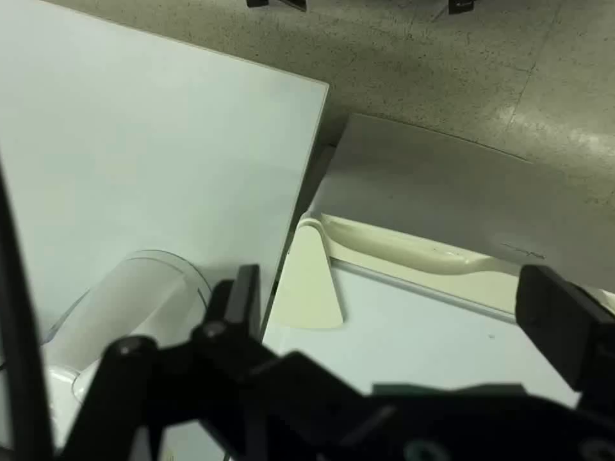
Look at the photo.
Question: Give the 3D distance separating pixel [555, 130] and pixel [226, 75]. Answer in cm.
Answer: About 95.3 centimeters, straight-line.

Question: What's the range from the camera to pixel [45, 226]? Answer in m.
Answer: 0.651 meters.

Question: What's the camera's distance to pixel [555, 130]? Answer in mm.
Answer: Its depth is about 1174 millimeters.

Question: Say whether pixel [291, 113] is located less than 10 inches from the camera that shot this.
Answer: no

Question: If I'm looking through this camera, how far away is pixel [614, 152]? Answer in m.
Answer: Maybe 1.171 meters.

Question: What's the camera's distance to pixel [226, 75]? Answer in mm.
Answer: 539 millimeters.

